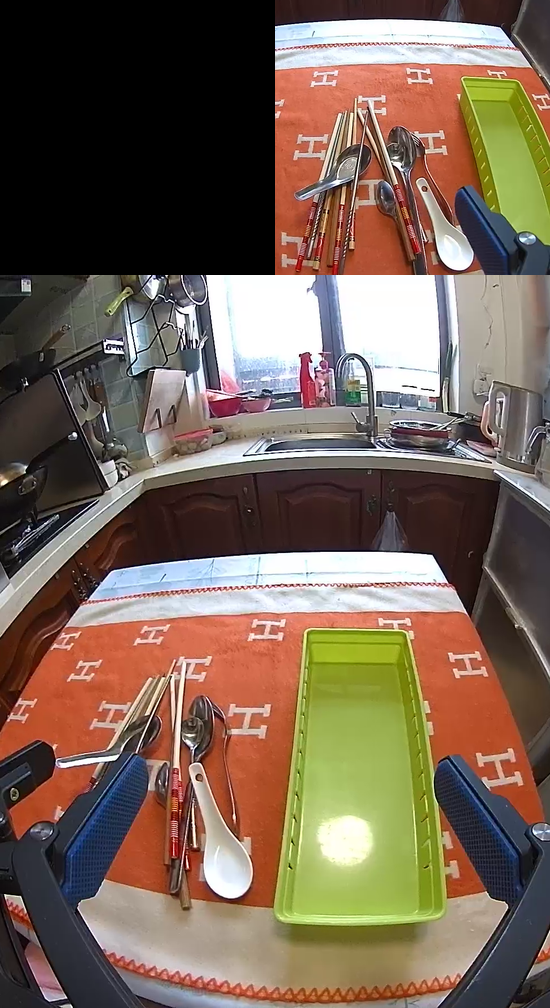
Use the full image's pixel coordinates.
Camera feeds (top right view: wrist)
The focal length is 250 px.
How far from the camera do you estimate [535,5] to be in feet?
2.851

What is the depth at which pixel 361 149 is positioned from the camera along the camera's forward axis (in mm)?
322

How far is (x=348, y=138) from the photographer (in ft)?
1.147

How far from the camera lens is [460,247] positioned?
276mm

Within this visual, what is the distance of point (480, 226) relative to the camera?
0.095m

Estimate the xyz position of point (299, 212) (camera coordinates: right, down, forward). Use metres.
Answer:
(-0.137, 0.097, 0.278)

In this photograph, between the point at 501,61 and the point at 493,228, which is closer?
the point at 493,228

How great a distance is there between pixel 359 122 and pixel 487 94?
0.752 feet

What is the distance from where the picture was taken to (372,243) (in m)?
0.273

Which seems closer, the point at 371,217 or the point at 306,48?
the point at 371,217

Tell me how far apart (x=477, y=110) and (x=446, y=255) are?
0.249 m

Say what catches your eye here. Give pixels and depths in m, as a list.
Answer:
- white spoon [446,237]: 0.283 m
- orange cloth [275,153]: 0.320 m

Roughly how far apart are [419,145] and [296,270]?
0.231 metres

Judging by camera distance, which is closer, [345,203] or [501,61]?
[345,203]

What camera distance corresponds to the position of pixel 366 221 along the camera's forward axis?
0.288 meters

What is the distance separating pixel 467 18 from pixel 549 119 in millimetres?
794

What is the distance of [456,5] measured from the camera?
3.138 feet

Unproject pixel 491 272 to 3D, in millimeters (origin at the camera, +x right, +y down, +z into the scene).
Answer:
(33, 52, 82)
